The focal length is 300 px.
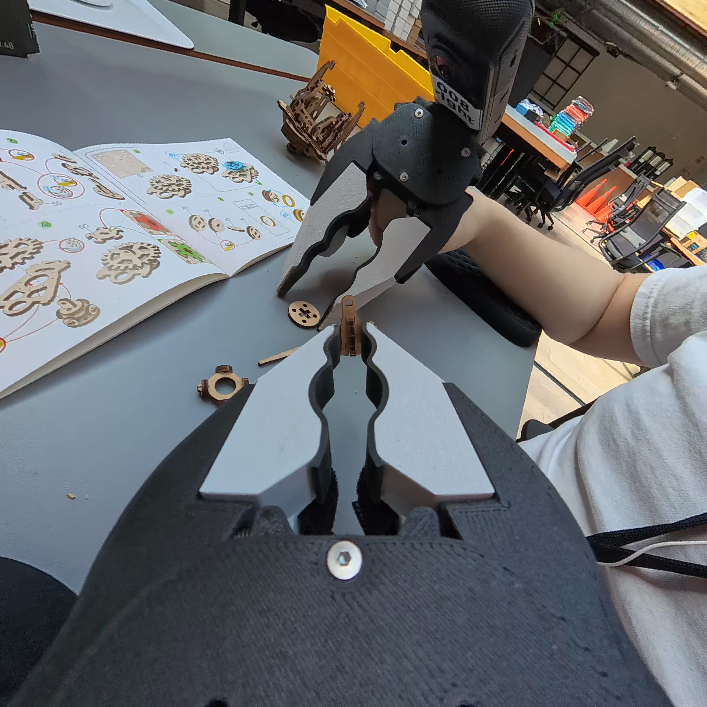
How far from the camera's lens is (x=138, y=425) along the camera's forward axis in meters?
0.14

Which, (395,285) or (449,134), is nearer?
(449,134)

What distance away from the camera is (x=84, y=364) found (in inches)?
5.54

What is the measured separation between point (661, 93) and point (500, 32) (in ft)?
26.05

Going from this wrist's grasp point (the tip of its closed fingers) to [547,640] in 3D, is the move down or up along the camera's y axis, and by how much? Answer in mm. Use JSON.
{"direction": "down", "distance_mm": 55}

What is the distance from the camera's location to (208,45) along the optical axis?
17.10 inches

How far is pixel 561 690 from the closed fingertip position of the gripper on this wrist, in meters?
0.13

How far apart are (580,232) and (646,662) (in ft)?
19.99

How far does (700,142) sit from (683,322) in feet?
25.55

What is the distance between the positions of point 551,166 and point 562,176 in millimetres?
1728

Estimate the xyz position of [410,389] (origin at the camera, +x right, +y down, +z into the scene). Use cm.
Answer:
(1.8, 1.1, 9.3)

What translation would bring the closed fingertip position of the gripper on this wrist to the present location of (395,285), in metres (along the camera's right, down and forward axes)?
(0.043, -0.054, 0.147)

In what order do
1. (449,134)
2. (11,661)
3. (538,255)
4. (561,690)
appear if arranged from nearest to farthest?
1. (561,690)
2. (11,661)
3. (449,134)
4. (538,255)

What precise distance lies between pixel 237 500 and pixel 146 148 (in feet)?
1.00

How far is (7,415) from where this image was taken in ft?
0.39

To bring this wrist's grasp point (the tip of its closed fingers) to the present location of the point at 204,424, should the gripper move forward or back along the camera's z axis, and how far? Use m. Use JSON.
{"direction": "back", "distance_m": 0.072}

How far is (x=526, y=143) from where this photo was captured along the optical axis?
1.43m

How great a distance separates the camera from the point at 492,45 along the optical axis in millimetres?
119

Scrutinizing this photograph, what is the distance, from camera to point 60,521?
0.11 m

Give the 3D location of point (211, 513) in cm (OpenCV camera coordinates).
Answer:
(-2.9, 3.3, 6.1)

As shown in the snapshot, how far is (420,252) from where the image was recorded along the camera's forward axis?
201mm

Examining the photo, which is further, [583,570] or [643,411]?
[643,411]

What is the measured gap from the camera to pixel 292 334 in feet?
0.68

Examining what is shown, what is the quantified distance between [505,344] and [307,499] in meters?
0.32

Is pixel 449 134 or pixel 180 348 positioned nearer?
pixel 180 348

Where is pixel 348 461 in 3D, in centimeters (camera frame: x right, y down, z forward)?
(-0.3, 6.3, 17.3)

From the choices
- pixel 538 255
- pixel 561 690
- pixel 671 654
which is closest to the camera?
pixel 561 690
